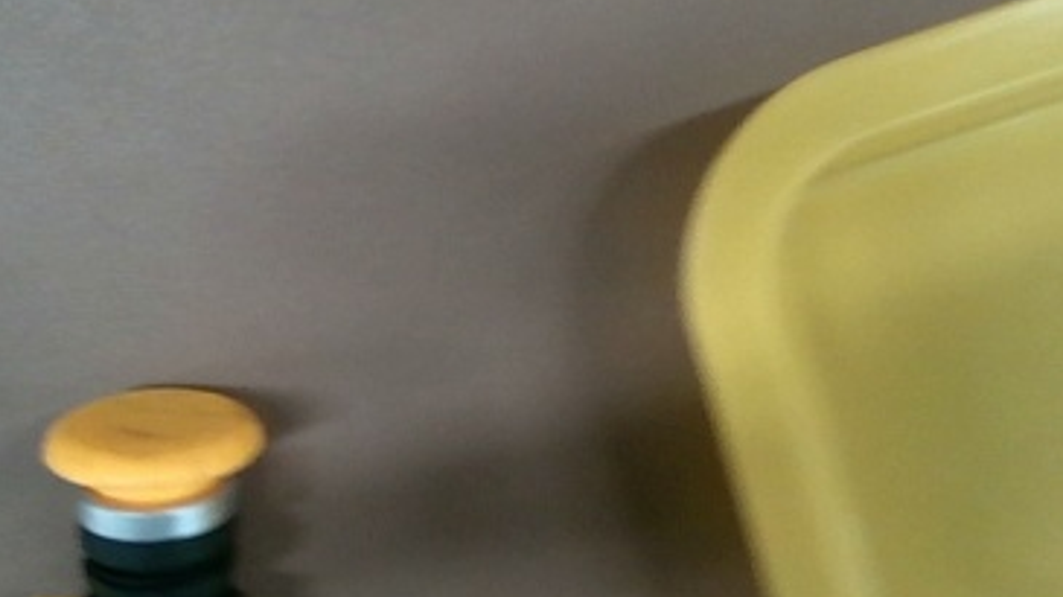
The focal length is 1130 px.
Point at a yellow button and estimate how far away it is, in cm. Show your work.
Pixel: (155, 447)
Endpoints: (42, 448), (260, 448)
Size in the image = 260 - 42 = 218 px
Real size ≈ 3.8 cm
Distance from the camera = focal length × real size / size in the image = 1130 × 3.8 / 218 = 19.7 cm
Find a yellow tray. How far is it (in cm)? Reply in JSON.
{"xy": [1029, 272], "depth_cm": 21.8}
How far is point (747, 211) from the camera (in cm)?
19.0
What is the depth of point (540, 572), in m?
0.232
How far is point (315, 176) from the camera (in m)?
0.218
